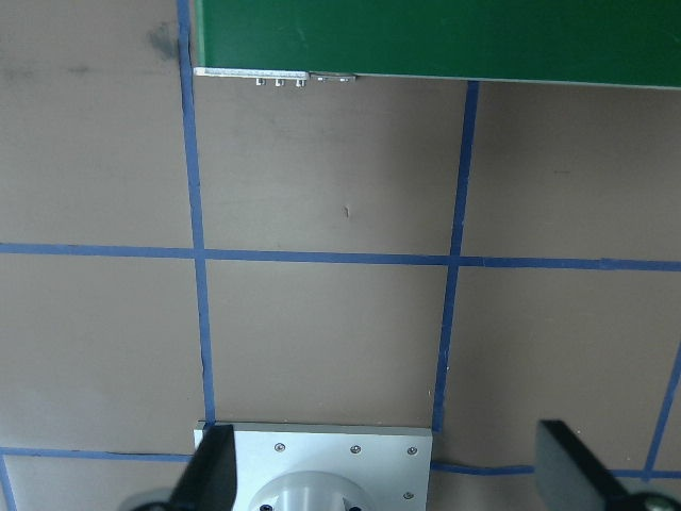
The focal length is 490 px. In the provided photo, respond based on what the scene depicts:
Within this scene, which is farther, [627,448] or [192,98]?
[627,448]

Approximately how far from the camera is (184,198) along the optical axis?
17.59 inches

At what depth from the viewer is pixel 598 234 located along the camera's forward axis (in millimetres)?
455

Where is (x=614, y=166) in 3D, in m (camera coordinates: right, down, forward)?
(0.237, -0.076, 0.435)

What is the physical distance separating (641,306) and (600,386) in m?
0.10

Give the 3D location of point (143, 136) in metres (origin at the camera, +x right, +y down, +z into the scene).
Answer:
(-0.178, -0.101, 0.429)

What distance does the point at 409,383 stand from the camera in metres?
0.51

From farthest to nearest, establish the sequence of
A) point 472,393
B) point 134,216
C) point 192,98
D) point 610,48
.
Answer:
point 472,393 → point 134,216 → point 192,98 → point 610,48

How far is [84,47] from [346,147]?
23.2 cm

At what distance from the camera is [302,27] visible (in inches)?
13.16

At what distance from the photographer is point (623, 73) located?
34.2 cm

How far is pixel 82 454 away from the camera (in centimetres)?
54.1

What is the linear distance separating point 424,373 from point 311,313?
5.20 inches

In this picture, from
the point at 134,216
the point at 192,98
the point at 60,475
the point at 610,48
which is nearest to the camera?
the point at 610,48

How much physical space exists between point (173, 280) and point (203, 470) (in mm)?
379

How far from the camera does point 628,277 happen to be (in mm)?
469

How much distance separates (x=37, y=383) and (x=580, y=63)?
1.904 feet

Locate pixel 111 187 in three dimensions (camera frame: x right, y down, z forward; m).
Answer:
(-0.213, -0.058, 0.444)

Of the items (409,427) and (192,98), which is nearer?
(192,98)

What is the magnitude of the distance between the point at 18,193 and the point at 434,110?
1.250 ft

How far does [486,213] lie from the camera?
44.9 centimetres

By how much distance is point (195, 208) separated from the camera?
1.475 ft

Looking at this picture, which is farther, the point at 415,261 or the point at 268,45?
the point at 415,261
